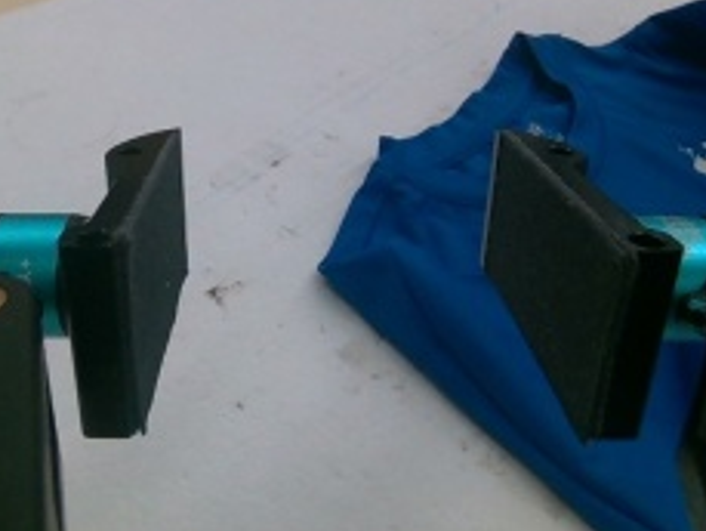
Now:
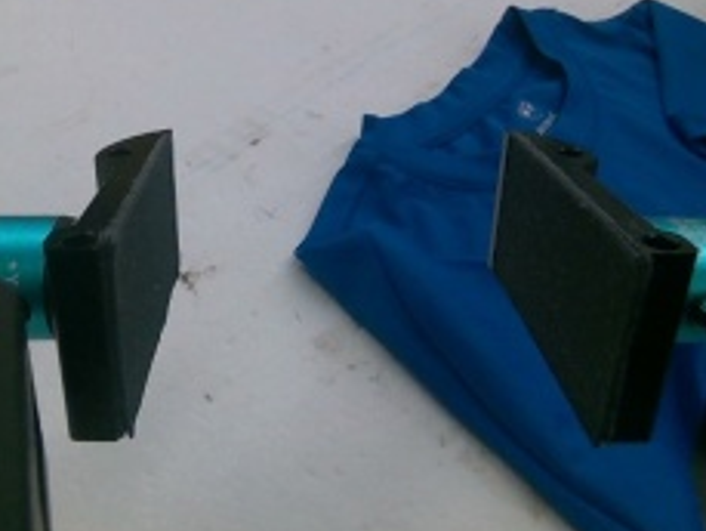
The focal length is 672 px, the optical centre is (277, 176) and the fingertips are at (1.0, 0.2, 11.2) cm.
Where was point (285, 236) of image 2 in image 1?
[308, 252]
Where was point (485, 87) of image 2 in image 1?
[495, 110]
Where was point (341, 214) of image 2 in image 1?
[361, 232]
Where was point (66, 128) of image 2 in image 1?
[94, 150]
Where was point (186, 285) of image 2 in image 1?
[214, 300]
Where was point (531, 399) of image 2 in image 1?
[548, 406]
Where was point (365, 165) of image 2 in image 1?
[382, 184]
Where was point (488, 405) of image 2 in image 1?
[507, 412]
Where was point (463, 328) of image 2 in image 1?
[482, 339]
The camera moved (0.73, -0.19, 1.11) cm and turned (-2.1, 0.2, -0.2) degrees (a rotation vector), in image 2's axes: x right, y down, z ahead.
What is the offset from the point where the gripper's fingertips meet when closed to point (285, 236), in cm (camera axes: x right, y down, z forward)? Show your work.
In image 1: (308, 252)
Lens distortion: small
Without the rotation = (308, 252) rotated by (2.1, -0.2, 0.2) degrees = (305, 227)
Disparity in x = 305 - 285 = 20 px
Pixels from centre = 305 - 277 = 28 px
Depth = (focal length * move right - pixels from centre * move ahead) / disparity = (672 * 0.73 - 28 * 1.11) / 20 = (490.56 - 31.08) / 20 = 459.48 / 20 = 23.0 cm
Right of the camera = (x - centre x) * depth / focal length = (285 - 277) * 23.0 / 672 = 0.3 cm
Down from the camera = (y - centre y) * depth / focal length = (236 - 176) * 23.0 / 672 = 2.1 cm
From the fingertips = (right, down, depth) - fingertips = (0.3, 2.1, 23.0) - (1.0, 0.2, 11.2) = (-0.7, 1.9, 11.8) cm
Would closing now pinch that exact spot? no
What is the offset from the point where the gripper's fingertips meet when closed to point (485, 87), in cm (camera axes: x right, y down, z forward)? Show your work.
In image 1: (495, 110)
Lens distortion: small
Without the rotation = (495, 110) rotated by (2.1, -0.2, 0.2) degrees = (494, 86)
Disparity in x = 494 - 485 = 9 px, too small to triangulate
Depth: about 30.1 cm
Right of the camera = (x - centre x) * depth / focal length = (485 - 277) * 30.1 / 672 = 9.3 cm
Down from the camera = (y - centre y) * depth / focal length = (87 - 176) * 30.1 / 672 = -4.0 cm
From the fingertips = (right, down, depth) - fingertips = (9.3, -4.0, 30.1) - (1.0, 0.2, 11.2) = (8.3, -4.2, 18.9) cm
Would closing now pinch that exact spot? no
